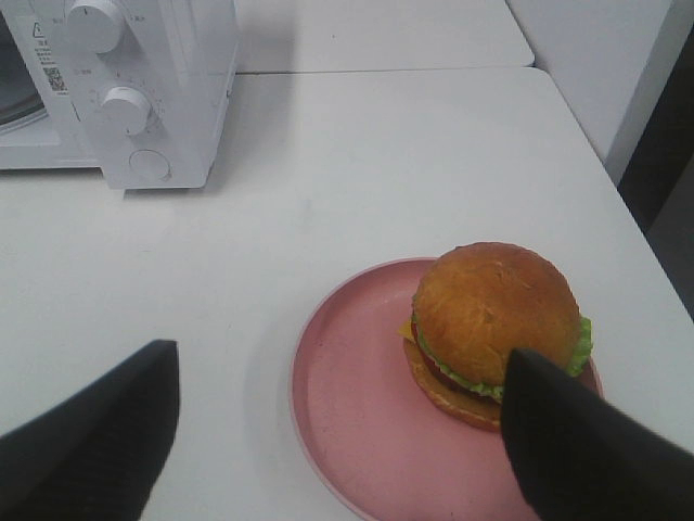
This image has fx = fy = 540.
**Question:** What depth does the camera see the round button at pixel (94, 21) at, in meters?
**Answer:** approx. 0.389m

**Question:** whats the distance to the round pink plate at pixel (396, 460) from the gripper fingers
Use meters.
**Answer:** approx. 0.257m

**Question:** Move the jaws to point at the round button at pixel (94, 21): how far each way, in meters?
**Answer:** left 0.173m / up 0.079m

